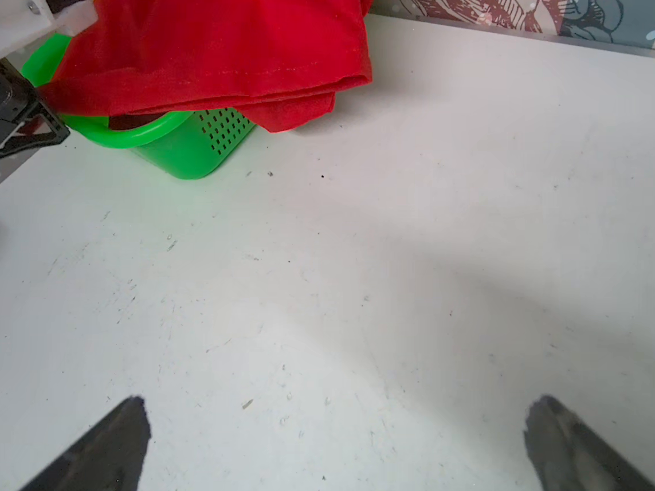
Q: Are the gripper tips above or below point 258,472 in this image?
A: Above.
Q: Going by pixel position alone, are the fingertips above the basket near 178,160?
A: No.
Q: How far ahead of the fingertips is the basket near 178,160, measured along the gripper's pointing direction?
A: 28.0 cm.
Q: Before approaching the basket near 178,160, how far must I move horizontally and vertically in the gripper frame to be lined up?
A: 14.8 cm left and 4.9 cm down.
